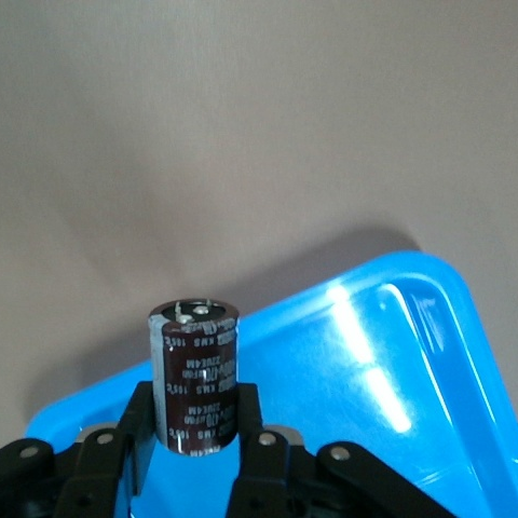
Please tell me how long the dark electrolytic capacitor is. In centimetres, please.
Roughly 5.1 centimeters at its longest.
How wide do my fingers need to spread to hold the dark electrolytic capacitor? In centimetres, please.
Something like 2.7 centimeters.
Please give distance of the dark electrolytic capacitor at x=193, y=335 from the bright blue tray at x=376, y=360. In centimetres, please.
About 16.3 centimeters, straight-line.
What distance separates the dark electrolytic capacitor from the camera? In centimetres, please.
Around 12.6 centimeters.
